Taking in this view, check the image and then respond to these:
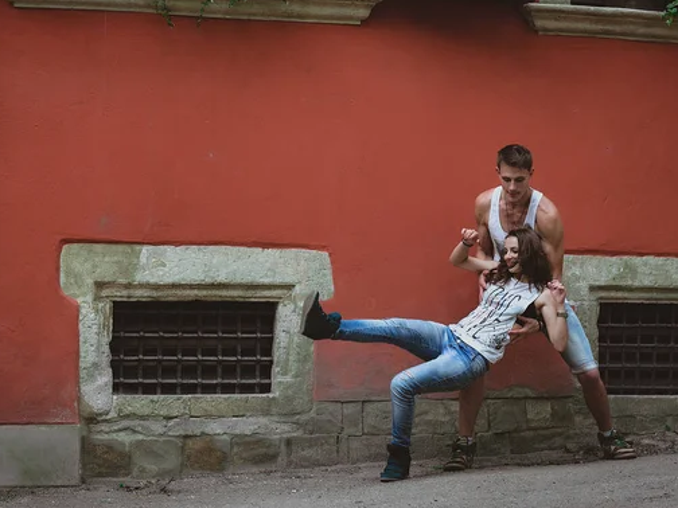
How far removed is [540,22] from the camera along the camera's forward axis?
6.27 m

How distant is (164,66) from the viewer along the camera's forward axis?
5.97m

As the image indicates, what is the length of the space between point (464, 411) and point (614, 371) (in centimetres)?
110

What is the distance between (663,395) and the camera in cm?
654

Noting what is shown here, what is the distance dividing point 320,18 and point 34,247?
75.2 inches

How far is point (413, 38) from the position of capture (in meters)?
6.21

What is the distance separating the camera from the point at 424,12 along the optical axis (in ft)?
20.4

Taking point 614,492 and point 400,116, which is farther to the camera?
point 400,116

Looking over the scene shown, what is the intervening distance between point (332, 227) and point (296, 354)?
2.30ft

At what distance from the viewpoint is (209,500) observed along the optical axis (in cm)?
558

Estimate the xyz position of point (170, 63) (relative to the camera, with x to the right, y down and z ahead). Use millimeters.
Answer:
(-876, -988, 5972)

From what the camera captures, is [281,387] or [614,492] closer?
[614,492]

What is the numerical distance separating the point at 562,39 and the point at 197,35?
201cm

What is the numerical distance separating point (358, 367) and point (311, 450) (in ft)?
1.67

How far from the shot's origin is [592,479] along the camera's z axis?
549 centimetres

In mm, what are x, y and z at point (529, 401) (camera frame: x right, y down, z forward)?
(1051, 813, 6369)

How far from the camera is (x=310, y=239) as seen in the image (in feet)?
20.1

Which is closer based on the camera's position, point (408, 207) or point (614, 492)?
point (614, 492)

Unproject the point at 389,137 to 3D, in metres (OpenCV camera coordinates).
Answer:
(0.27, -0.63, 6.20)

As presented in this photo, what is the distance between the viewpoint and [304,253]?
6108 mm

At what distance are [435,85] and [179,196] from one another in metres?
1.51
